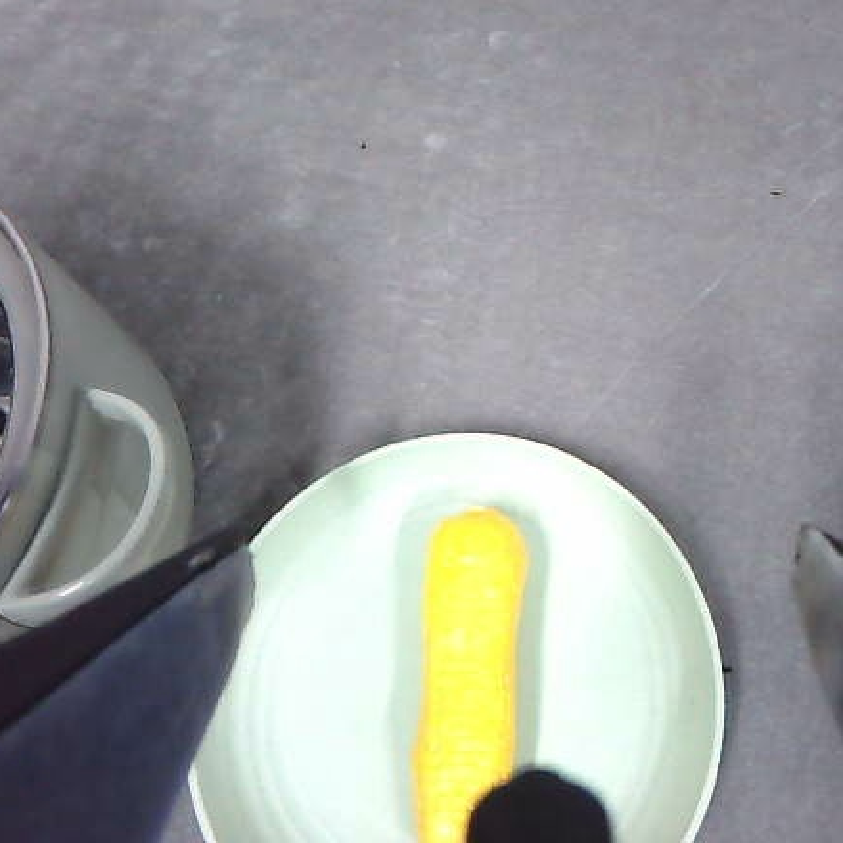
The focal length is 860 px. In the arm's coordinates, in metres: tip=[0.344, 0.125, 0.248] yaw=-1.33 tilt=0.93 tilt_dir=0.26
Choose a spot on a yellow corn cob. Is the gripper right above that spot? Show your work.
Yellow corn cob: at (478, 550)
Spot straight below the gripper: (530, 768)
Error right in the picture ~ -0.021 m
Error up in the picture ~ 0.070 m
Picture right, in the arm's axes = (cos(yaw), sin(yaw)) = (cos(-1.33), sin(-1.33)) = (0.238, -0.971)
Picture up, in the arm's axes = (-sin(yaw), cos(yaw)) = (0.971, 0.238)
Move = error right * picture right + error up * picture up = -0.021 * (0.238, -0.971) + 0.070 * (0.971, 0.238) = (0.063, 0.037) m
Goal = tip + move = (0.344, 0.125) + (0.063, 0.037) = (0.407, 0.162) m
Distance to move = sqrt(0.063**2 + 0.037**2) = 0.073 m
Lined up (within 0.02 m)? 0.073 >= 0.02, so no
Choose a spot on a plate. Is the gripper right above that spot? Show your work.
Plate: at (303, 757)
Spot straight below the gripper: (530, 768)
Error right in the picture ~ -0.088 m
Error up in the picture ~ 0.004 m
Picture right, in the arm's axes = (cos(yaw), sin(yaw)) = (cos(-1.33), sin(-1.33)) = (0.238, -0.971)
Picture up, in the arm's axes = (-sin(yaw), cos(yaw)) = (0.971, 0.238)
Move = error right * picture right + error up * picture up = -0.088 * (0.238, -0.971) + 0.004 * (0.971, 0.238) = (-0.017, 0.086) m
Goal = tip + move = (0.344, 0.125) + (-0.017, 0.086) = (0.327, 0.211) m
Distance to move = sqrt((-0.017)**2 + 0.086**2) = 0.088 m
Lined up (within 0.02 m)? 0.088 >= 0.02, so no
